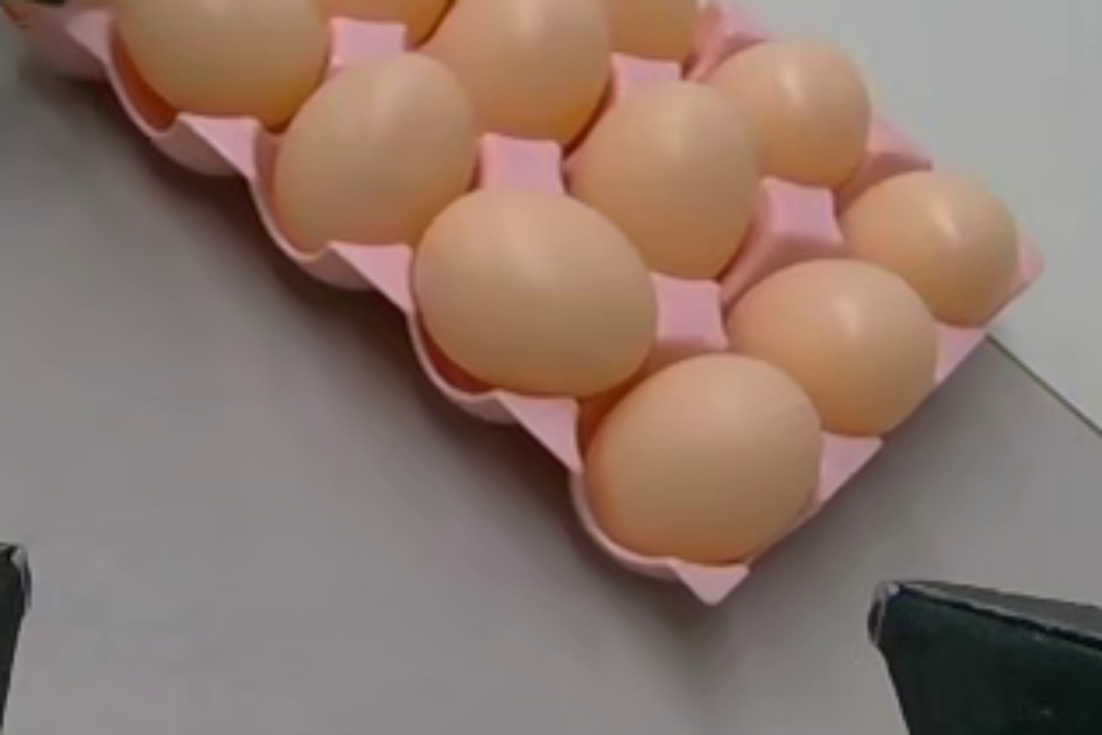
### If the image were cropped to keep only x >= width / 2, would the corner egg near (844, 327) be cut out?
no

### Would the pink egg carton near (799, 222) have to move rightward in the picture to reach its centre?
no

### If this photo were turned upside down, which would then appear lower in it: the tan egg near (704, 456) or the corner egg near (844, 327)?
the corner egg

